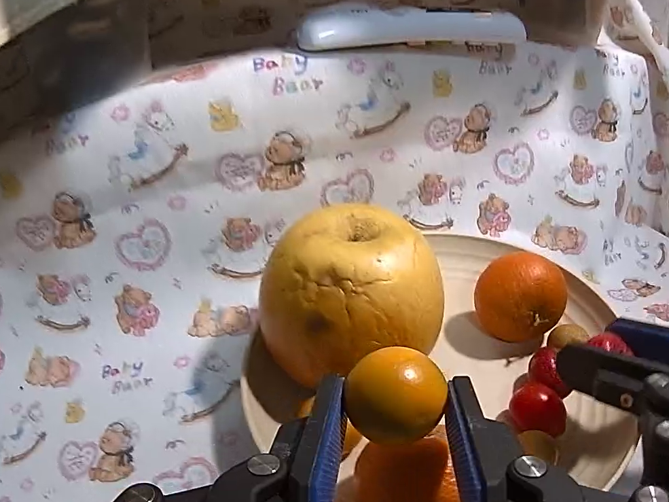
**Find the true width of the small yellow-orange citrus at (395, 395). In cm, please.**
2.8

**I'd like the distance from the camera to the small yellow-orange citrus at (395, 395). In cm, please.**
10.5

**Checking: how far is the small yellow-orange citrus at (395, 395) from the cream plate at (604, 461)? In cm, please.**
11.2

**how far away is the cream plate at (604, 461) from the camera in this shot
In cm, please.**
15.0

